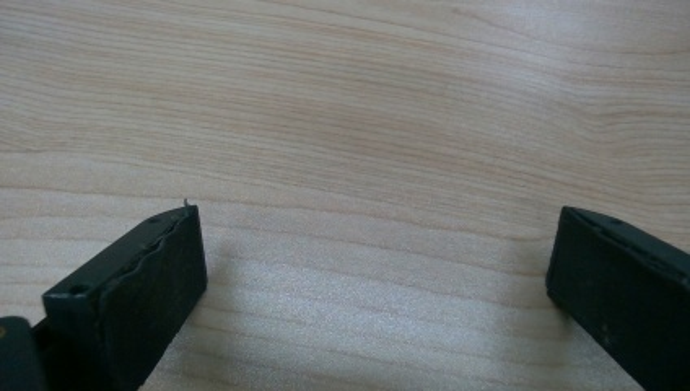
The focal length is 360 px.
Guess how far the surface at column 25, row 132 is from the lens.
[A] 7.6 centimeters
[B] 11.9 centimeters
B
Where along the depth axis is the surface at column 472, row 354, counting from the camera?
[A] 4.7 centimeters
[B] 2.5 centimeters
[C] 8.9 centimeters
C
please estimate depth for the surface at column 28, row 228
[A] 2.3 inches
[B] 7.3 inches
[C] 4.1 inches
C
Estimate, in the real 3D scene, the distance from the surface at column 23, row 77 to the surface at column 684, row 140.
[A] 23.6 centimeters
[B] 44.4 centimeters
A
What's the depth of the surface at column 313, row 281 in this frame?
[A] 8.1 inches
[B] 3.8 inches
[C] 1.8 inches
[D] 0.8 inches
B
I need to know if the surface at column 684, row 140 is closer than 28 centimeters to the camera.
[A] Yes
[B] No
A
